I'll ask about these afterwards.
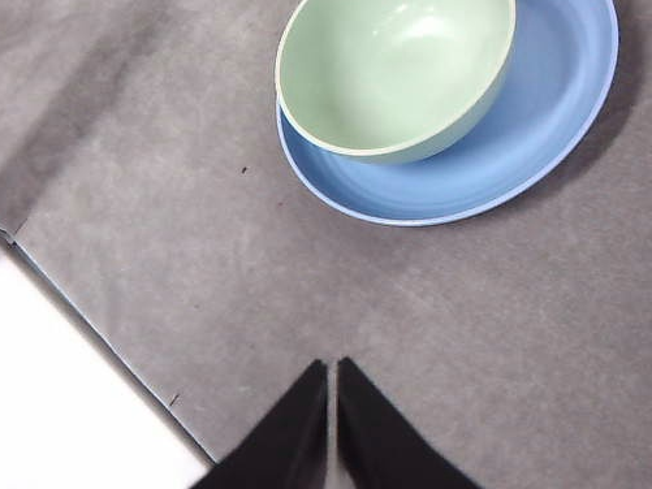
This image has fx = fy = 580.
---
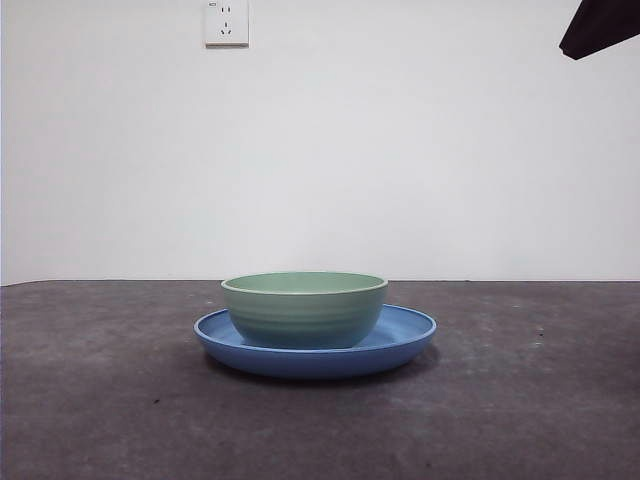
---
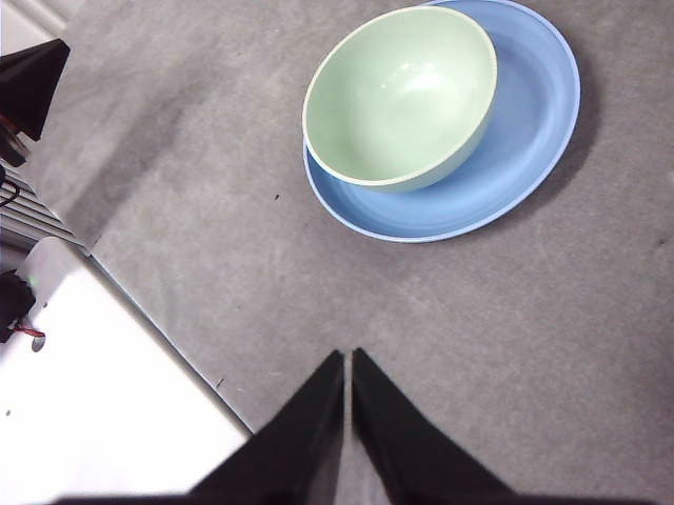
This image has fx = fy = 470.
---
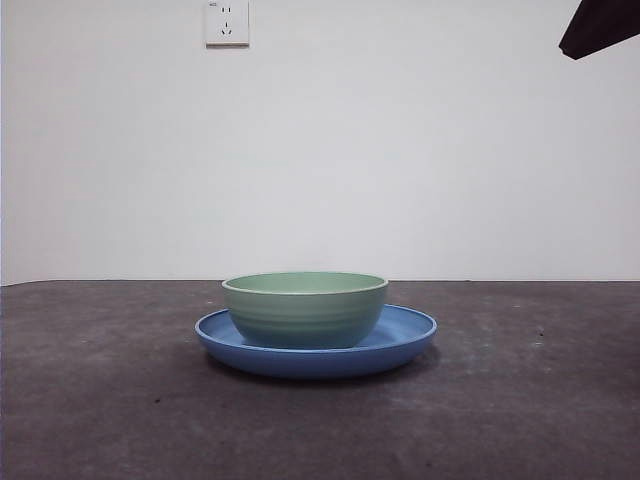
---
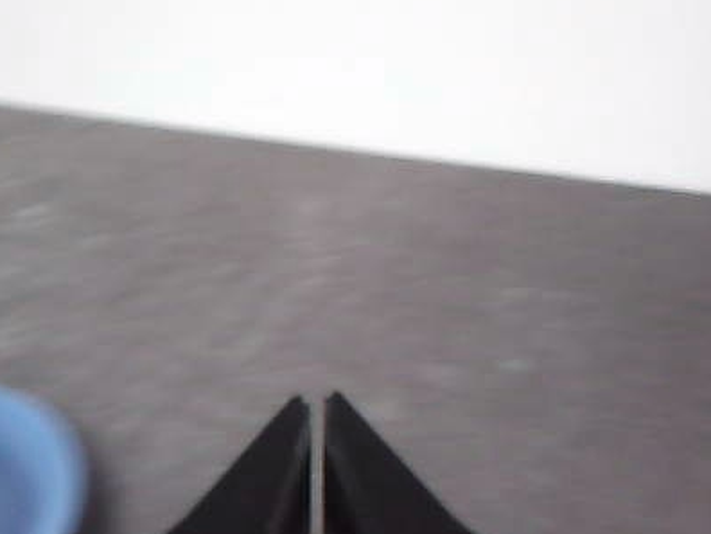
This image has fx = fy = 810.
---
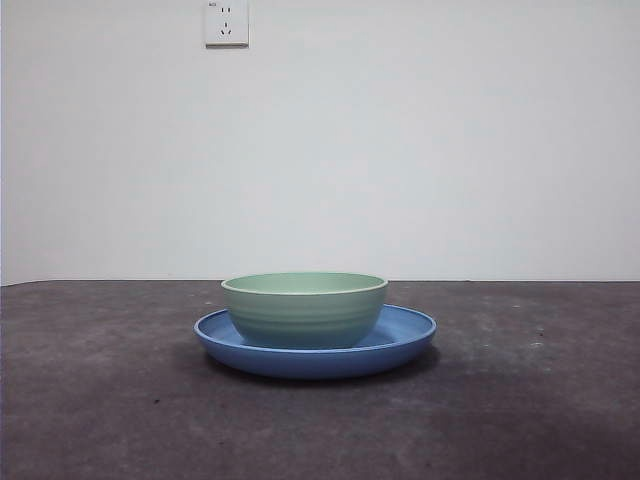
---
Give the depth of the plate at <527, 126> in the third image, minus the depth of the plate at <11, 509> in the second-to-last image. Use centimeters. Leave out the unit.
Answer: -6.5
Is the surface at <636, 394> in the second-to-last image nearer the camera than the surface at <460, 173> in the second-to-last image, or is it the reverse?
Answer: surface at <636, 394> in the second-to-last image
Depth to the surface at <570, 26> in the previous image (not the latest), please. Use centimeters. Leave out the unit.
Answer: 67.5
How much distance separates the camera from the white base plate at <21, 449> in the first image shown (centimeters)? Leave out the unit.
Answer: 41.3
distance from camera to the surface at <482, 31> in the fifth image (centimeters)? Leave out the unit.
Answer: 69.7
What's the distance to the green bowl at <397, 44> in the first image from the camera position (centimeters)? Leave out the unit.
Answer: 37.8
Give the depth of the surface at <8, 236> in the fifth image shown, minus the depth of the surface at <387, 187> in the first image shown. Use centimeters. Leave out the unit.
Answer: 28.1
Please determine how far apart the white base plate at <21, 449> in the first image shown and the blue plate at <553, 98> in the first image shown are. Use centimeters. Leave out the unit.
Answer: 41.6
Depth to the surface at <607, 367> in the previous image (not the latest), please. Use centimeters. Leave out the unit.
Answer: 50.8
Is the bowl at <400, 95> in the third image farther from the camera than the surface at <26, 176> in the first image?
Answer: No
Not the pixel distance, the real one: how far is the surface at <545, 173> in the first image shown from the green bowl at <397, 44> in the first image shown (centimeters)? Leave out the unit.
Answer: 13.7
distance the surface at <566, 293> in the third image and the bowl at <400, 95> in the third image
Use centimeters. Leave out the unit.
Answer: 19.7
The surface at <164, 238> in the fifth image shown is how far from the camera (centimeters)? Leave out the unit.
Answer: 63.6
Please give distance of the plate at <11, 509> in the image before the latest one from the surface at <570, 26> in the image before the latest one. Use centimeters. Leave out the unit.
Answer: 54.7
